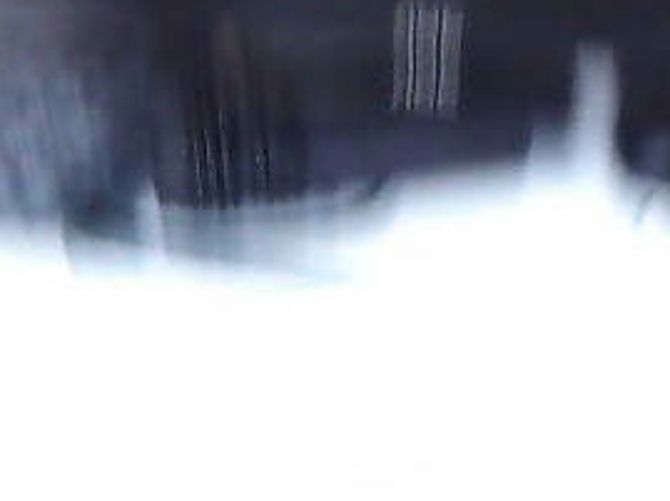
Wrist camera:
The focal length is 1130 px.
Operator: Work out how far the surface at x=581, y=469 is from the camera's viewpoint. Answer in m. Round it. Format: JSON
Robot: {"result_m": 0.33}
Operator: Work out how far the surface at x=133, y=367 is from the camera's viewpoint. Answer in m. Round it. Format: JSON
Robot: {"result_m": 0.40}
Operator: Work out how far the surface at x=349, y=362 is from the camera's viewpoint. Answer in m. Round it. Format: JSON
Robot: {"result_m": 0.39}
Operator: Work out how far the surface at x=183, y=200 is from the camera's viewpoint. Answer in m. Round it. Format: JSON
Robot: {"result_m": 0.44}
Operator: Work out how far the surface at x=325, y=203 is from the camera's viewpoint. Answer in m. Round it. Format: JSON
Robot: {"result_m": 0.44}
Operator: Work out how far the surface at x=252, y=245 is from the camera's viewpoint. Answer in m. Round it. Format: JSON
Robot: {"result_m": 0.44}
